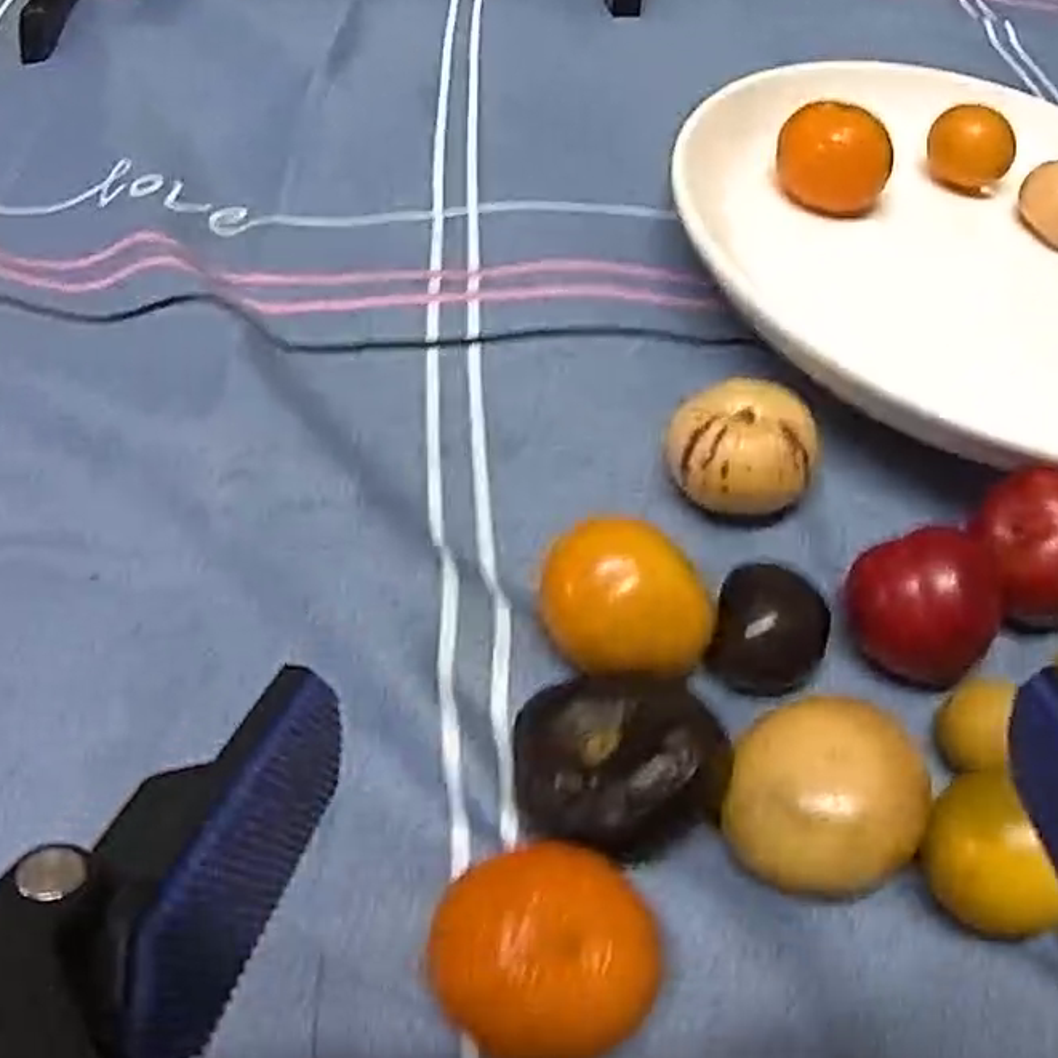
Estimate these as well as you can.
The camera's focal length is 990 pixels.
### Does the dark fruit @ 772,618 fail to be farther from the lens than the bright orange mandarin @ 541,957?
no

### A robot reported the dark fruit @ 772,618 as the more distant object compared with the bright orange mandarin @ 541,957. Was that report accurate?
yes

### Starting from the middle of the photo, should the arm slide right or left to touch the dark fruit @ 772,618?
right

